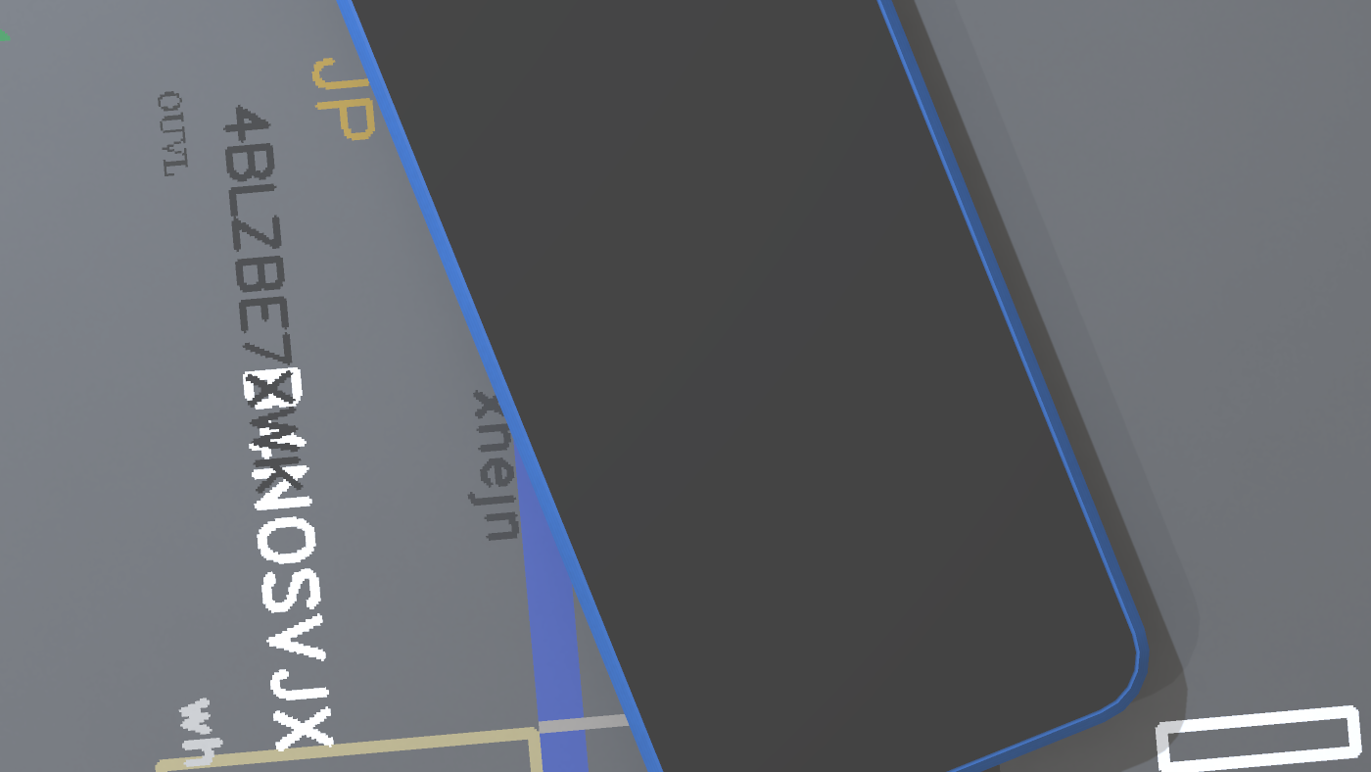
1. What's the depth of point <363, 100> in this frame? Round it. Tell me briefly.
Looks like 17 in.
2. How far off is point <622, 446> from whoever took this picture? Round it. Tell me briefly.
17 in, roughly.
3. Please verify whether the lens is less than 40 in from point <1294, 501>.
Yes
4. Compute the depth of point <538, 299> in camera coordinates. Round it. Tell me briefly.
17 in, roughly.
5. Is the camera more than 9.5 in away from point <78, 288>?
Yes
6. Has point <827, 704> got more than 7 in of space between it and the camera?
Yes
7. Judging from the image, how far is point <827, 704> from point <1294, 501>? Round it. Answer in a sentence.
My estimate is 3 in.
